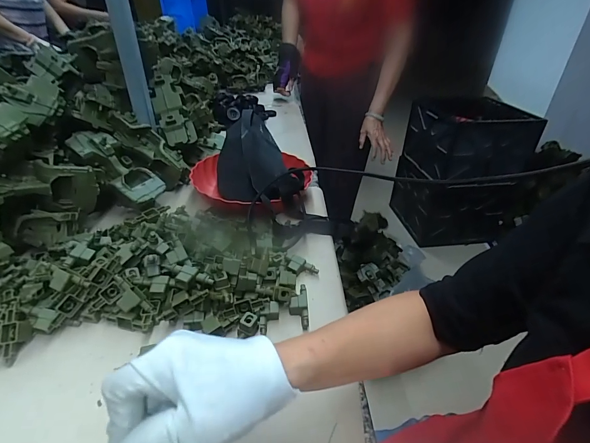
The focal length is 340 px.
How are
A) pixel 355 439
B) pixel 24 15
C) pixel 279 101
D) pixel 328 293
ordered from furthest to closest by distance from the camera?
pixel 24 15
pixel 279 101
pixel 328 293
pixel 355 439

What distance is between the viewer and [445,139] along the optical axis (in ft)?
4.75

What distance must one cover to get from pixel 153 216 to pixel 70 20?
6.517ft

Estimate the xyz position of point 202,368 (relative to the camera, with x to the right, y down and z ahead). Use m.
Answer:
(-0.056, 0.088, 0.206)

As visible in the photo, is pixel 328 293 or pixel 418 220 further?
pixel 418 220

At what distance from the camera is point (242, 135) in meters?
0.70

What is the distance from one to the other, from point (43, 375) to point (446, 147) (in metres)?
1.49

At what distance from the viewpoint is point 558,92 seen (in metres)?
1.69

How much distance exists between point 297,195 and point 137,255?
29.2 centimetres

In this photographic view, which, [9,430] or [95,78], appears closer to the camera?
[9,430]

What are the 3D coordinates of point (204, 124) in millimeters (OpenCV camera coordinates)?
(-222, -238, 837)

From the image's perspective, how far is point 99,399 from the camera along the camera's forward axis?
356 millimetres

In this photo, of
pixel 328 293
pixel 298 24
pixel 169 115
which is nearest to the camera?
pixel 328 293

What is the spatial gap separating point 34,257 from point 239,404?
47.0 cm

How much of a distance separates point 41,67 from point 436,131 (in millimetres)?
1445

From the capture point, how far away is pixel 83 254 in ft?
1.52

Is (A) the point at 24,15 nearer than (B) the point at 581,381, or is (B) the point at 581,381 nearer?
(B) the point at 581,381

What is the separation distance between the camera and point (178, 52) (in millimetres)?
1410

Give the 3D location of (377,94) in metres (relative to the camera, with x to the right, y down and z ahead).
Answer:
(0.278, -0.424, 1.127)

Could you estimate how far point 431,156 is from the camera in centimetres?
157.0

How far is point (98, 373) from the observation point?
38.0cm

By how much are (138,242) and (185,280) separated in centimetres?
10.0

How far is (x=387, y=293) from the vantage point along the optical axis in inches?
46.73
